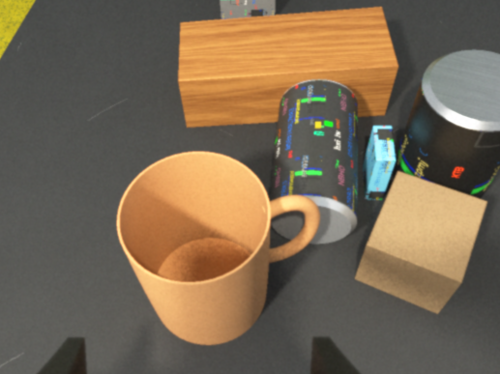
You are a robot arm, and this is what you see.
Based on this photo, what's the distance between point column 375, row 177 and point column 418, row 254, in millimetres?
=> 84 mm
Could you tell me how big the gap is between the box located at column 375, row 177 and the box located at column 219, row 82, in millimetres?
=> 56 mm
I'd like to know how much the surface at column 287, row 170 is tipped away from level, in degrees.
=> 39°
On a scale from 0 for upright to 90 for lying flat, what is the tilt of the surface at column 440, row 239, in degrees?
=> 90°
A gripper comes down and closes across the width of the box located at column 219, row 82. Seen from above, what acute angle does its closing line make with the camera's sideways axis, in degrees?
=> 89°
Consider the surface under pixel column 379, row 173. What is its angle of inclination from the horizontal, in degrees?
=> 90°
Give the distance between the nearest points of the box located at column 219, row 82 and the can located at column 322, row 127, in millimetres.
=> 5 mm
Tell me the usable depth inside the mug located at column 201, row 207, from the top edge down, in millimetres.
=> 111 mm
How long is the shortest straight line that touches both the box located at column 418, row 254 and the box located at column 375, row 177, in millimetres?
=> 10 mm
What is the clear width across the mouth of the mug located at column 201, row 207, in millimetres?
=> 89 mm
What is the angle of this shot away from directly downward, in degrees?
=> 34°
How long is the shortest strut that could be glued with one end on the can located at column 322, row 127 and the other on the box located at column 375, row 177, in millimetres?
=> 9 mm
